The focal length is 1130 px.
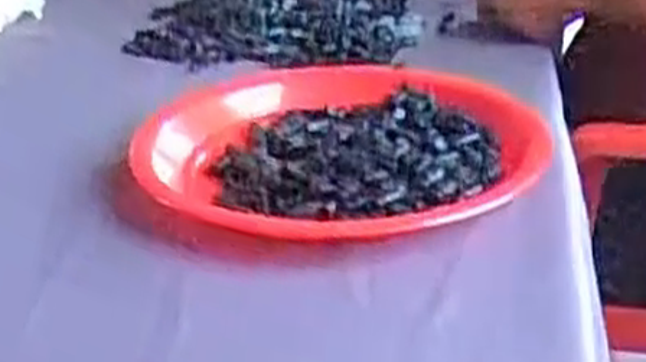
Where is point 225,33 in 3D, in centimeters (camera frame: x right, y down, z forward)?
(-8.5, -12.8, 97.8)

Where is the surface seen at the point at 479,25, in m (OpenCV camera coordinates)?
(0.137, -0.136, 0.980)

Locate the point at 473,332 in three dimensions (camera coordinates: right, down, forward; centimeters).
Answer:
(7.4, 7.4, 55.4)

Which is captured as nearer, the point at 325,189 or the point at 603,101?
the point at 325,189

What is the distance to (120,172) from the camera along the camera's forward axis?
0.671m

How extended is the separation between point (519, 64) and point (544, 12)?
5.2 cm

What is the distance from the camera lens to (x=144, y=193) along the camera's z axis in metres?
0.661

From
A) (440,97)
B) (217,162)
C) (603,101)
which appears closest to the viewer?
(217,162)

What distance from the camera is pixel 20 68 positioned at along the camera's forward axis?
1017 millimetres

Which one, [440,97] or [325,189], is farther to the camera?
[440,97]

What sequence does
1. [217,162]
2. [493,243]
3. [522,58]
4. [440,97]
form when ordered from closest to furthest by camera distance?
[493,243] → [217,162] → [440,97] → [522,58]

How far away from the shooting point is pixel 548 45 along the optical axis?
959 millimetres

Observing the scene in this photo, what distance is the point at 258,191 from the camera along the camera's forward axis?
69.1 centimetres

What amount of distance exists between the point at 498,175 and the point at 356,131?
0.099 m

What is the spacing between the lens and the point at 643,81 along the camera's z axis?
1028mm

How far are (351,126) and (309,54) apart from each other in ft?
0.711

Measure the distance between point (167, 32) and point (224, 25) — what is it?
0.052 metres

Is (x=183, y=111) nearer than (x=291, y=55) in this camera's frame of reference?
Yes

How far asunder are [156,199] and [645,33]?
49.0cm

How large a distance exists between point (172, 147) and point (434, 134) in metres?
0.173

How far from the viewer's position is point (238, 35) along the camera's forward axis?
977mm

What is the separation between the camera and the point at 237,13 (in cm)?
100.6

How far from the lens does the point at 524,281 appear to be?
1.984ft
